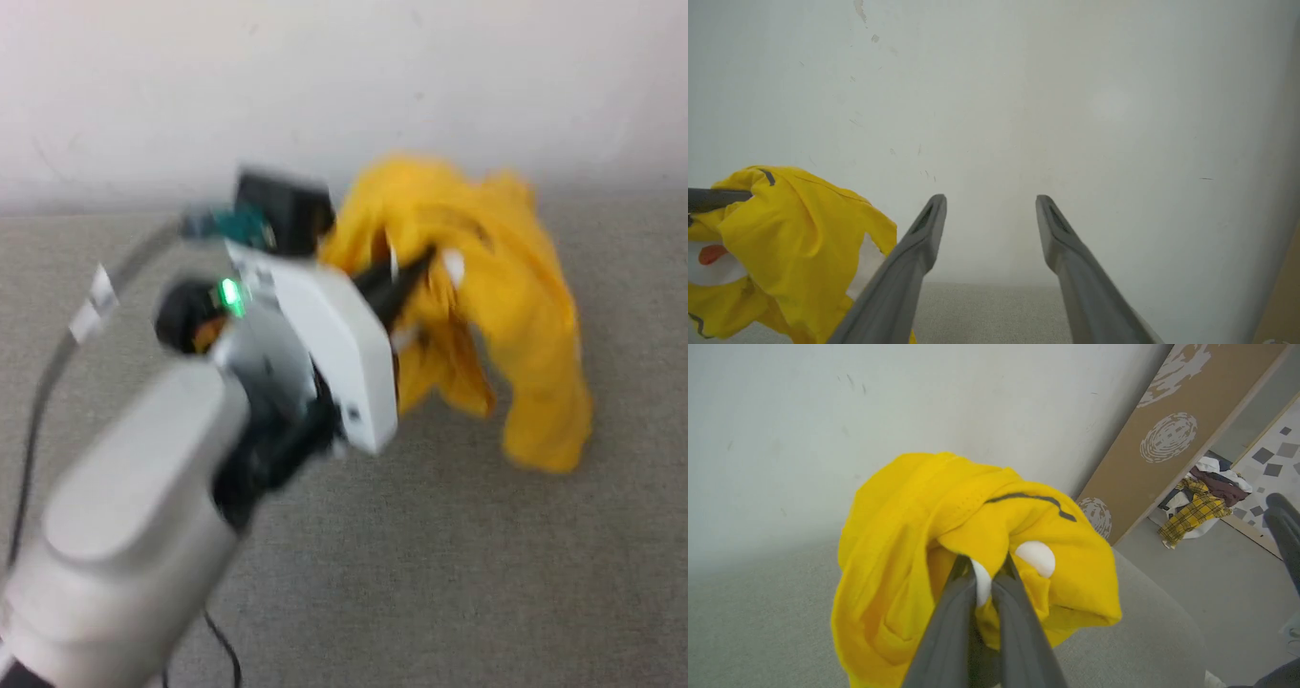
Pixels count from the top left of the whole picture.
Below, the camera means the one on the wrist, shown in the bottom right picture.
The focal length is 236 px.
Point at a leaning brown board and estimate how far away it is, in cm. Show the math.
Pixel: (1171, 439)
Edges: (1142, 396), (1206, 449)
Size in pixels = sqrt((1206 - 1142)^2 + (449 - 396)^2) = 83 px
Real size ≈ 26.0 cm
Distance = focal length * real size / size in pixels = 236 * 26.0 / 83 = 73.9 cm
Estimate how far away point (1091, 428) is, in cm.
80.5
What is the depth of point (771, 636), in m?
0.227
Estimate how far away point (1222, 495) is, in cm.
112.5
